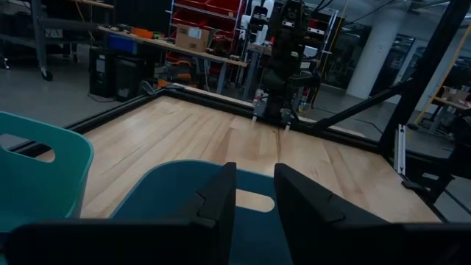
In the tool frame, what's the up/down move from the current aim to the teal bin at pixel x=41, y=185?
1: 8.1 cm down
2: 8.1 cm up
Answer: 1: 8.1 cm down
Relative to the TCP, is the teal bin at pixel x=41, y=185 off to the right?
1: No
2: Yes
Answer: 1: No
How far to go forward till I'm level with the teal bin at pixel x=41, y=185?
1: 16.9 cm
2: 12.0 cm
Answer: 2: 12.0 cm
